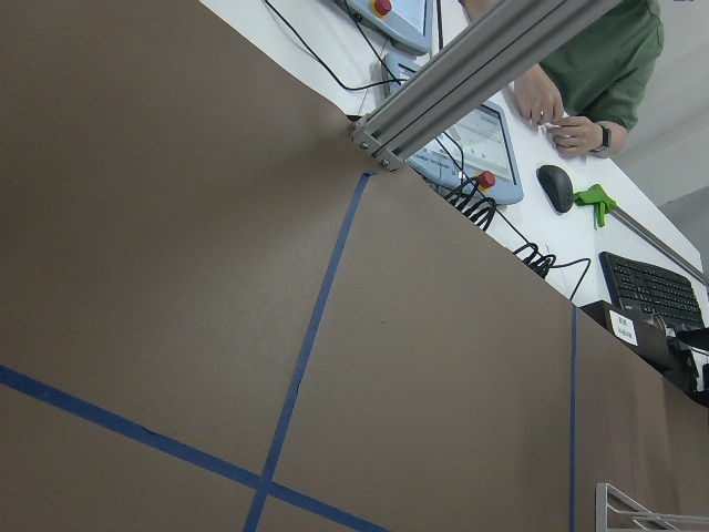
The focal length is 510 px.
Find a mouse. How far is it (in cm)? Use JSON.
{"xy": [555, 182], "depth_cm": 105.1}
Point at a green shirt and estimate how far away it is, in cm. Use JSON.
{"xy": [599, 71], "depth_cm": 128.8}
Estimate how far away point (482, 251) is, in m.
0.676
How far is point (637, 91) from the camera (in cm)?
129.4
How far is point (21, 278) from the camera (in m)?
0.342
